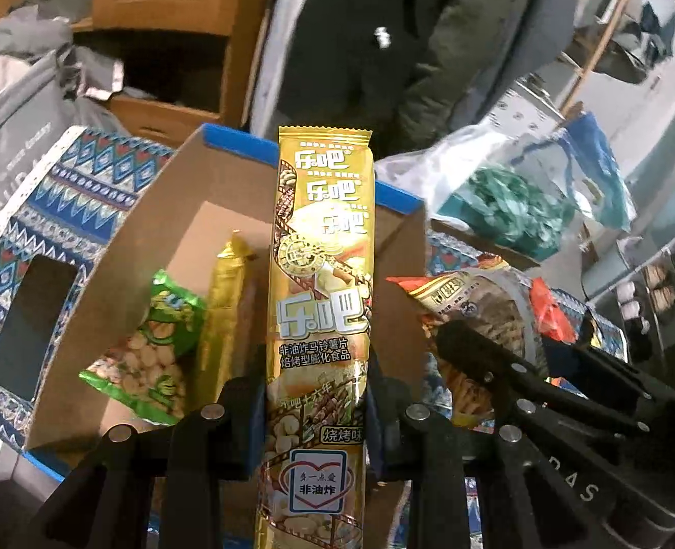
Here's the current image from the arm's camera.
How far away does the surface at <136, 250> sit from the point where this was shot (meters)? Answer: 0.208 meters
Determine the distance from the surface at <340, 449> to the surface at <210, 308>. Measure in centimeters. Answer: 19.6 centimeters
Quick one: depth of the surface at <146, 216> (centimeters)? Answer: 20.8 centimeters
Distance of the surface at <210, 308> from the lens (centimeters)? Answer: 24.7 centimeters
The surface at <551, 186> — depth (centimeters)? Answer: 49.7 centimeters
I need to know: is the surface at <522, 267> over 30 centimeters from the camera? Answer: yes
